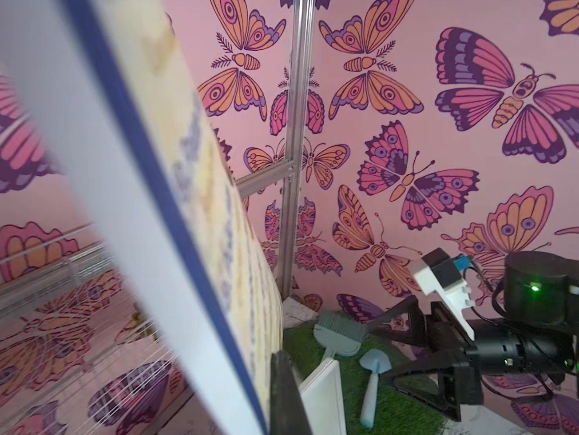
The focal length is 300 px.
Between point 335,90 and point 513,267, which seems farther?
point 335,90

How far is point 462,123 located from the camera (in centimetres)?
58.1

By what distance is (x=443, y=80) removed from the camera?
1.876 ft

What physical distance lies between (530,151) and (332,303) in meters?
0.58

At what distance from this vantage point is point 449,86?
57.0cm

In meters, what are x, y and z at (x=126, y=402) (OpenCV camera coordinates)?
(-0.306, 0.321, 0.562)

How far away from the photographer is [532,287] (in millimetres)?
339

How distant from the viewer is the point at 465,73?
55.0 cm

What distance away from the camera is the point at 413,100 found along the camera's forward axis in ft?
2.00

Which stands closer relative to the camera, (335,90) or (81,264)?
(81,264)

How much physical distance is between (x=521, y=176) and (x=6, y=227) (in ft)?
2.58

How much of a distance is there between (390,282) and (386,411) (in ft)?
0.85

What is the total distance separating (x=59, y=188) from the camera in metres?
0.37

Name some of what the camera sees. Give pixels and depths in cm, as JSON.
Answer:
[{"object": "small brush", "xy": [339, 334], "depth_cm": 80.2}, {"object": "scoop", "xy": [370, 379], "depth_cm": 69.5}]

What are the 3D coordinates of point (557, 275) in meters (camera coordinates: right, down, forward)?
(0.278, 0.055, 0.335)

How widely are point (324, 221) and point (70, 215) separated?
1.918ft

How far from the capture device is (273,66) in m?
0.65

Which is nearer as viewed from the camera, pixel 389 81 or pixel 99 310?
pixel 99 310
